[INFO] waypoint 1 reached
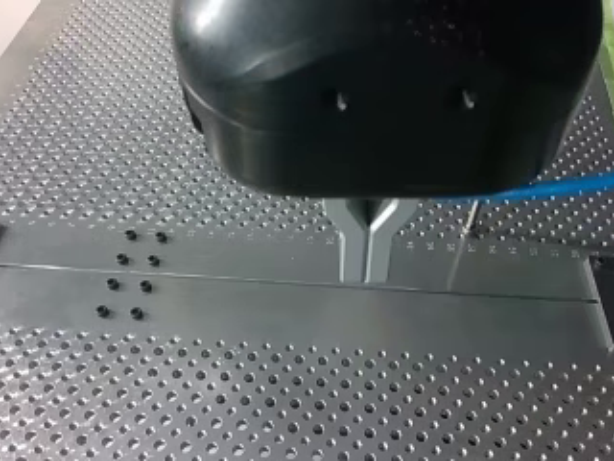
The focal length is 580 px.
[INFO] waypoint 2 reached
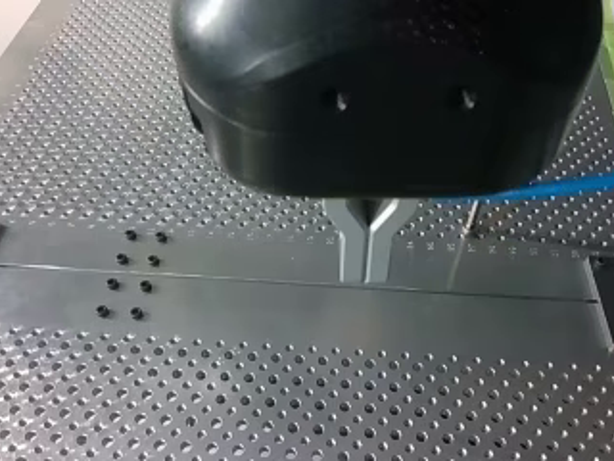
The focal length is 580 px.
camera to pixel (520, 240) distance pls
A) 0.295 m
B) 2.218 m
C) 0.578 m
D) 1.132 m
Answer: C)
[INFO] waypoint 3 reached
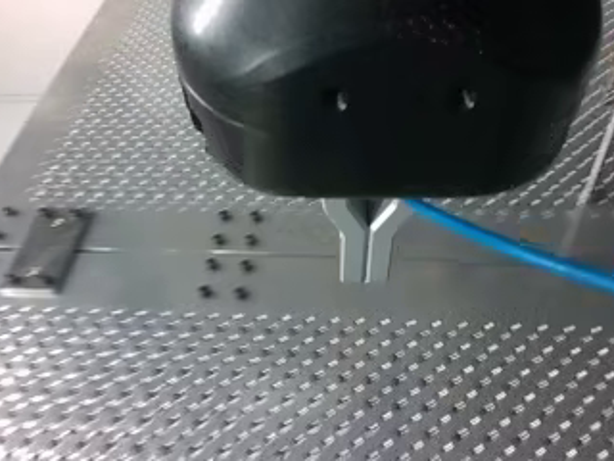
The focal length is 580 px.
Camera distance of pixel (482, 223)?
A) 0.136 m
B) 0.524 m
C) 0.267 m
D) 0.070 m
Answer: B)
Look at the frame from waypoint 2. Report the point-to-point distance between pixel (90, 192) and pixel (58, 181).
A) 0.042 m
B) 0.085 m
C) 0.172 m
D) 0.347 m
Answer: A)
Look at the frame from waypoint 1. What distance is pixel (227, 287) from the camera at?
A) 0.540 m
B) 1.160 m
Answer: A)
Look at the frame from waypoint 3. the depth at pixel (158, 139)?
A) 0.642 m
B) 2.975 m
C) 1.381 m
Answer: A)
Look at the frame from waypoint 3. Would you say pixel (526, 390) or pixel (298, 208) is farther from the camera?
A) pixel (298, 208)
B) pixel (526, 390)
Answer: A)
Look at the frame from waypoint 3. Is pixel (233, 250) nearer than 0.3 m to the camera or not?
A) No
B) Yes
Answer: A)
